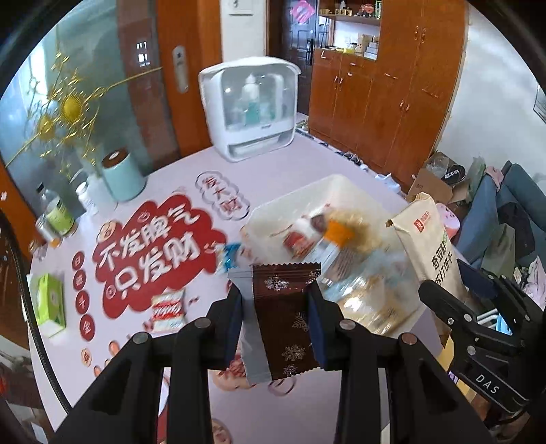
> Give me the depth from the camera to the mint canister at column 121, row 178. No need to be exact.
45 cm.
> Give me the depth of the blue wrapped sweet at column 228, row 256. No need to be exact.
37 cm.
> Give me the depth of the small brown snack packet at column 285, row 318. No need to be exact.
11 cm.
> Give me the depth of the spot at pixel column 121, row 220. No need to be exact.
47 cm.
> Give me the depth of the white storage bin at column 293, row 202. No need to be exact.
41 cm.
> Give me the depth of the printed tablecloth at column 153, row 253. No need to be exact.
41 cm.
